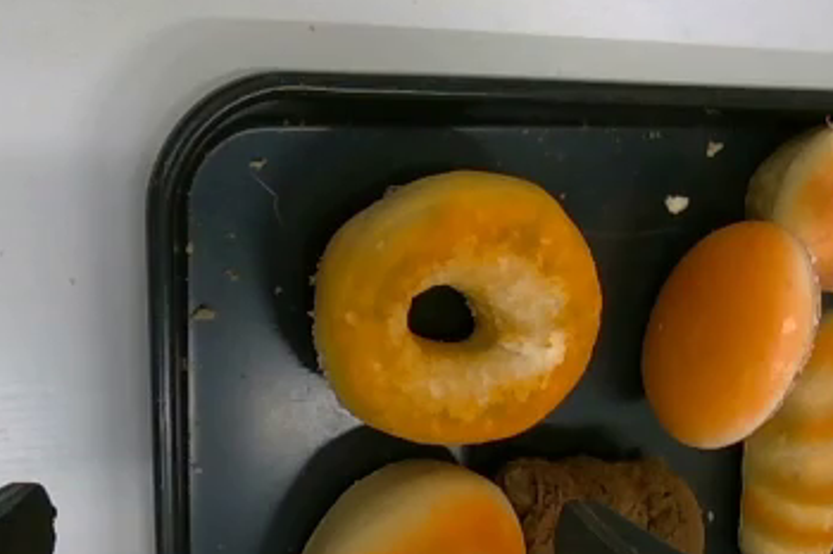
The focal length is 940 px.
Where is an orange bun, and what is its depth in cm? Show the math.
Position in the image: (741, 303)
Edge pixels: (668, 431), (787, 234)
Size in pixels = √((787 - 668)² + (431 - 234)²) = 230 px
True size ≈ 8.1 cm
Depth = focal length · true size / size in pixels = 940 · 8.1 / 230 = 33.1 cm
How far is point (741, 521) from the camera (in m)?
0.408
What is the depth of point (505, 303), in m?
0.285
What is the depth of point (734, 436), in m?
0.333
